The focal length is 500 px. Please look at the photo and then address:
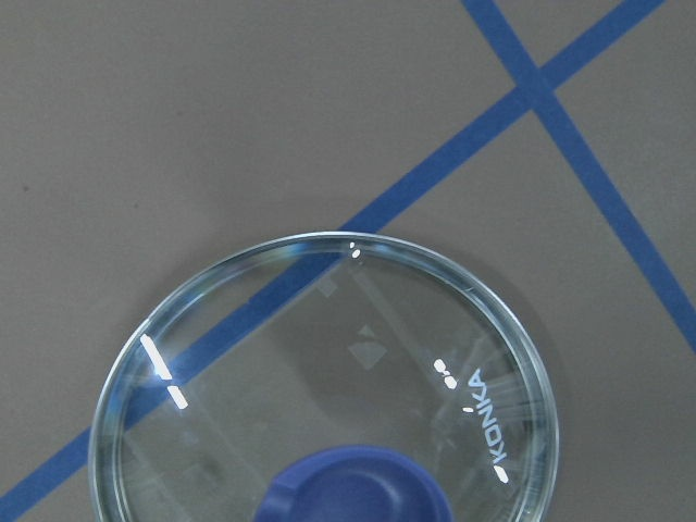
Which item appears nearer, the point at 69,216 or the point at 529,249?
the point at 69,216

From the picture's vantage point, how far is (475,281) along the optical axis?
194mm

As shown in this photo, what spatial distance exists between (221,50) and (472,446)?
0.176m

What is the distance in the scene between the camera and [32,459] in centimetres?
18.4

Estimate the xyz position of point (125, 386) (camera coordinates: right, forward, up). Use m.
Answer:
(-0.081, 0.184, -0.045)

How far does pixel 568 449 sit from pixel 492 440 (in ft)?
0.116

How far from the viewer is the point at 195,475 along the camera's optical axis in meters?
0.192

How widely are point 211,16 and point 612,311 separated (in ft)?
0.617

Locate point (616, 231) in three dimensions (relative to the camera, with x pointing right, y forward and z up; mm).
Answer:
(106, 200, 13)

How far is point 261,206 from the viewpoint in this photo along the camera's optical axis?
0.598ft

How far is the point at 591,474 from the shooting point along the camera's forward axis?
0.212 m

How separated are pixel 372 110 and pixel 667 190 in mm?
122

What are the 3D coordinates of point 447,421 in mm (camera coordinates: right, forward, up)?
(39, 200, -63)

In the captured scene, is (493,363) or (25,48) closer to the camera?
(25,48)

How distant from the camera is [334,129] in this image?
18.2 centimetres

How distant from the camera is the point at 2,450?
0.182 metres

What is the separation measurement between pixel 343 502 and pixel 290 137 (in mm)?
121

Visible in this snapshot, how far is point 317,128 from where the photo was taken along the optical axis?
181 millimetres

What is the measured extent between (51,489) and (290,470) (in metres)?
0.103

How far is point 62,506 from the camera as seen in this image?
7.39 inches
